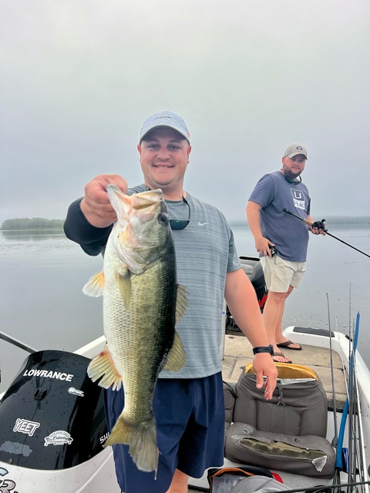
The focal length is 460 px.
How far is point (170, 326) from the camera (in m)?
1.449
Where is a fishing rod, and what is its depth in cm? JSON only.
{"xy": [332, 379], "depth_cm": 258.0}
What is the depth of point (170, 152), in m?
1.769
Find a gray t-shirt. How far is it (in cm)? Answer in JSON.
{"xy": [201, 282], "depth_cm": 172.1}
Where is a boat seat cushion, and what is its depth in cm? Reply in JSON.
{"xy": [284, 404], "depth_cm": 250.9}
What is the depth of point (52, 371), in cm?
192.5
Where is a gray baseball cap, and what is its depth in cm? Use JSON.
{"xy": [165, 122], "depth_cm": 172.6}
